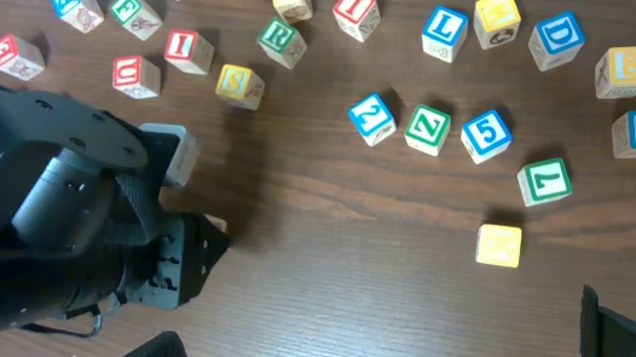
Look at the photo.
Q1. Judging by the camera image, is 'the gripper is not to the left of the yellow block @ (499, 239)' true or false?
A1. False

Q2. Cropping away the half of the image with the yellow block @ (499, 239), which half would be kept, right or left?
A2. Left

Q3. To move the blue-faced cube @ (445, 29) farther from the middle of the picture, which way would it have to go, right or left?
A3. Right

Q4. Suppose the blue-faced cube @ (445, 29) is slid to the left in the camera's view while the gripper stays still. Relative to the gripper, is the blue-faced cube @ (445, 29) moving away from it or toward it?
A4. Toward it

